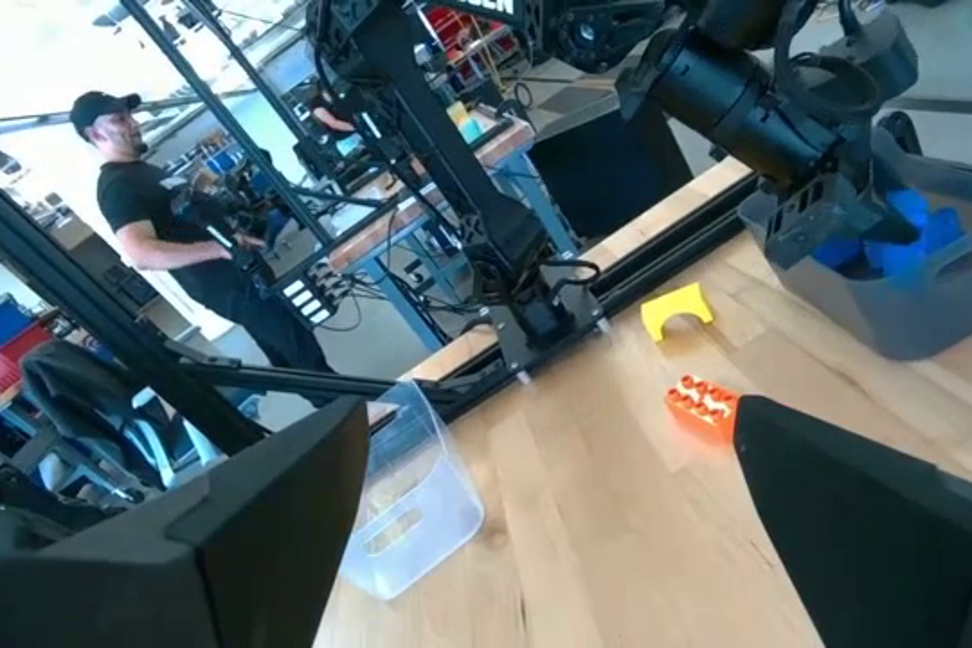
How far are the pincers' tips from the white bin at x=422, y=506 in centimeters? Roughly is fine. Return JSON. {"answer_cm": 41}
